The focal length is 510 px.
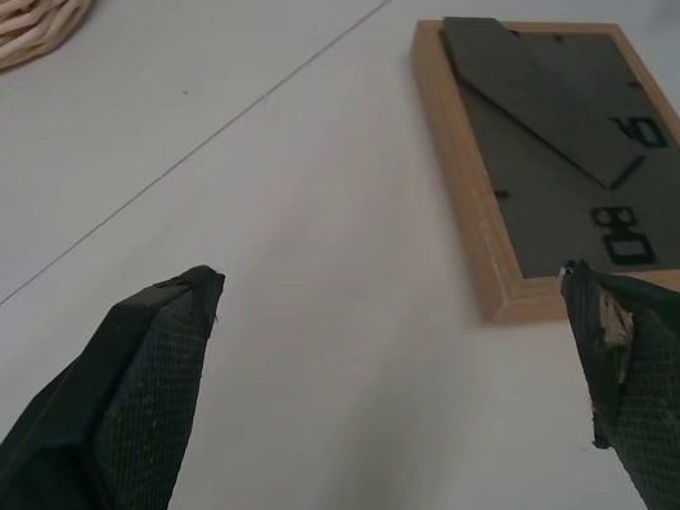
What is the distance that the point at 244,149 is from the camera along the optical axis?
0.239m

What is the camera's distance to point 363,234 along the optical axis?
21.9 cm

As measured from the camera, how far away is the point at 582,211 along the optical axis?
0.204 meters

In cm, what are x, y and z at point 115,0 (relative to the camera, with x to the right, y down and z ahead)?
(-12.7, -14.4, 28.2)

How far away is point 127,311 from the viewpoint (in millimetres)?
75

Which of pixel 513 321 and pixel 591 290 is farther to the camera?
pixel 513 321

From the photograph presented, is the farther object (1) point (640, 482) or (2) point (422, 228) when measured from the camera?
(2) point (422, 228)

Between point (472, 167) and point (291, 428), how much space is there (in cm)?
12.5

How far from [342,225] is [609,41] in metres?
0.181

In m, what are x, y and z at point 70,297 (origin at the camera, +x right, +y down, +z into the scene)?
(-0.104, 0.016, 0.197)

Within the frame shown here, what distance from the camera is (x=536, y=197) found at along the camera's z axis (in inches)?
8.07

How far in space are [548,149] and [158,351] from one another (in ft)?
0.642

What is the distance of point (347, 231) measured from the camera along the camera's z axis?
220mm

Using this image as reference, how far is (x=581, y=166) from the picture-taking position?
0.699 feet

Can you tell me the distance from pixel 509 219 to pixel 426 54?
105mm

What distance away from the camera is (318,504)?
0.539ft

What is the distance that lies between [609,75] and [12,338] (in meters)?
0.291

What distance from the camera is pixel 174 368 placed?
0.261 feet

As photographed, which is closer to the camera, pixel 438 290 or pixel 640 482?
pixel 640 482

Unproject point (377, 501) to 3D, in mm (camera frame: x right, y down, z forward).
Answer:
(12, 81, 167)

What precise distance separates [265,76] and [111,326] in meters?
0.218
